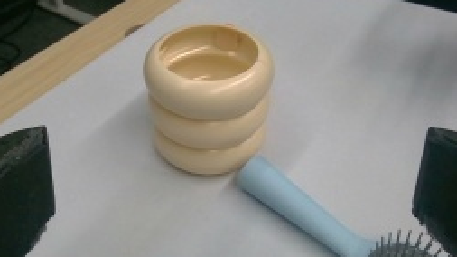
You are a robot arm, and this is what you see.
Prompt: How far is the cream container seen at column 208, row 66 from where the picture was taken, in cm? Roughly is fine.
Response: It's about 36cm away.

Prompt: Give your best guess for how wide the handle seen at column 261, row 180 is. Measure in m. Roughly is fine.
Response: roughly 0.02m

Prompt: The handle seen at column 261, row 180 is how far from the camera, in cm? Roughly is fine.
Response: 31cm, roughly.

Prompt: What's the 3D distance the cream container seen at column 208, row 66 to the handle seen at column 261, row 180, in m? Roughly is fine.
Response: Around 0.12m, point to point.

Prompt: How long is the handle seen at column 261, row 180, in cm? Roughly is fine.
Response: Probably 10cm.

